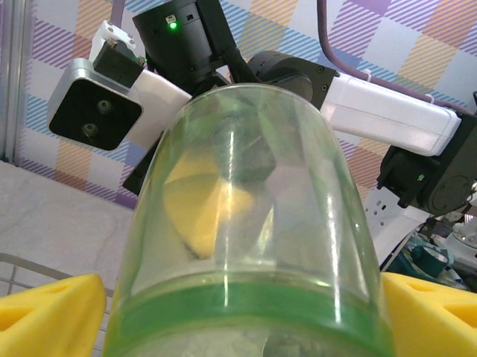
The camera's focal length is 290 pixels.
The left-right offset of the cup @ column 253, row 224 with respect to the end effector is 0.3 cm right.
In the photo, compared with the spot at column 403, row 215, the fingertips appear lower.
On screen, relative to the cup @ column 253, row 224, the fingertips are lower.
